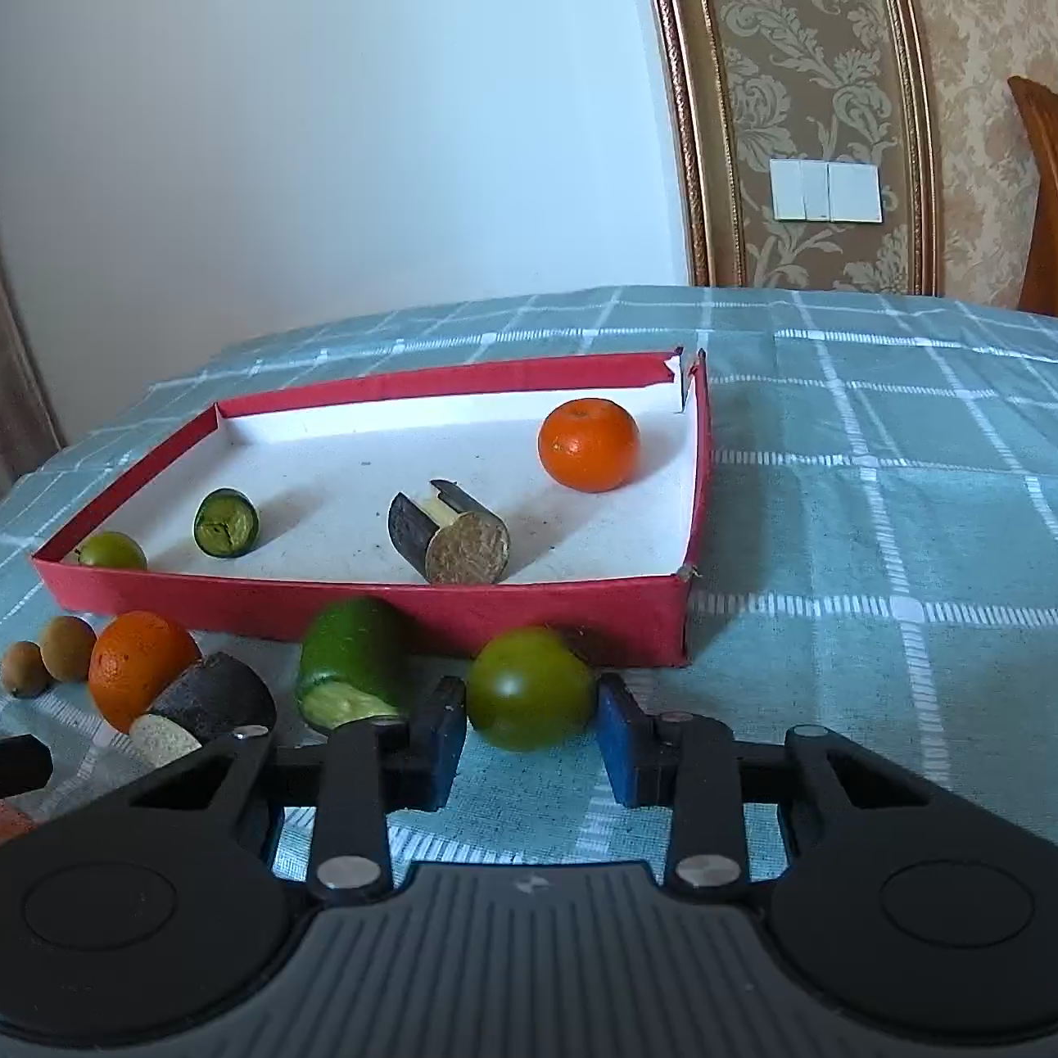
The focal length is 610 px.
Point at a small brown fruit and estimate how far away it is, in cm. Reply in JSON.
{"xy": [65, 641], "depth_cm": 20.2}
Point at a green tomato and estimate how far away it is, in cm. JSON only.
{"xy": [528, 689], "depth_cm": 13.0}
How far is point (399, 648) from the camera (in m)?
0.175
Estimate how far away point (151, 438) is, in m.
0.461
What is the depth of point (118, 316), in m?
0.861
